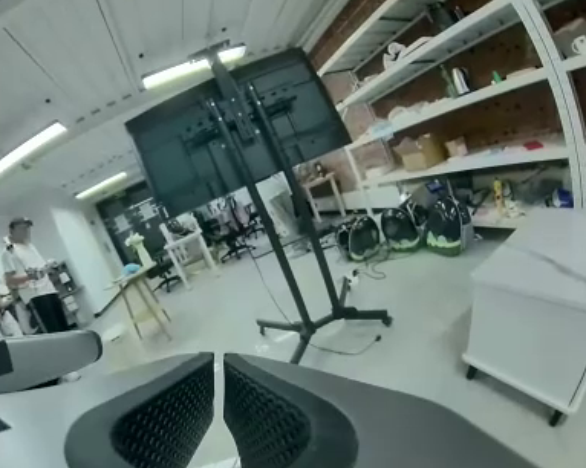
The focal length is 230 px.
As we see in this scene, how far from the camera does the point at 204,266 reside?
411.6 cm

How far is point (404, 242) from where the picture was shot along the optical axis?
6.583 ft

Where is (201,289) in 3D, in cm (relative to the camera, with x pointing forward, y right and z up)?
(299.9, -124.5, -79.0)

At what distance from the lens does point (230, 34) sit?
2331 mm

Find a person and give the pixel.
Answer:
(23, 263)

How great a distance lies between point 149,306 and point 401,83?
11.197 ft

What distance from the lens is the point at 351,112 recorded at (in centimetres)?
309.7

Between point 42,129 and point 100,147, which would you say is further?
point 100,147

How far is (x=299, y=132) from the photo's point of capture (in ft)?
4.259

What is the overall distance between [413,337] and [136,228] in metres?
4.926

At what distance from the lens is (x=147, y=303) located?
1.824 m

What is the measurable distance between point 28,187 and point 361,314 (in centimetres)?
525.3

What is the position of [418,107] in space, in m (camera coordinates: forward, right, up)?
(1.837, 1.092, 1.022)

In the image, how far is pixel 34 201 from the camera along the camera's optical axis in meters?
2.579

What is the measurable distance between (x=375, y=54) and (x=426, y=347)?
9.163ft

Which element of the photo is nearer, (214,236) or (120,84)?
(120,84)

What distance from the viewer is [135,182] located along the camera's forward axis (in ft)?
13.208

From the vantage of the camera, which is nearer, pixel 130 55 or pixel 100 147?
pixel 130 55
